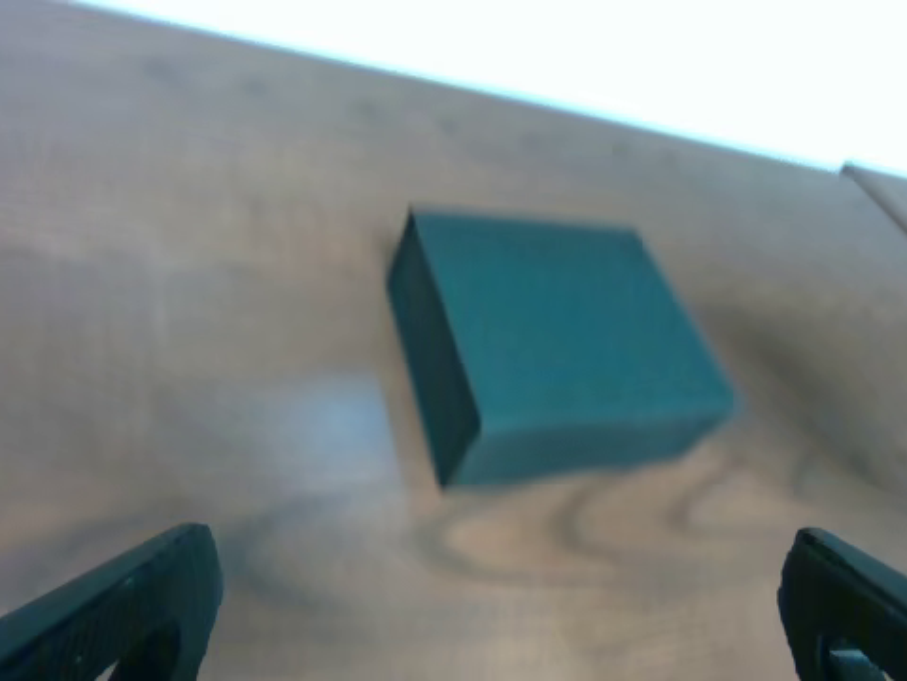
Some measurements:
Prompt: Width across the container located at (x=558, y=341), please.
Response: 21.2 centimetres

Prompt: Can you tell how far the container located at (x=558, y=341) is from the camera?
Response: 39.9 centimetres

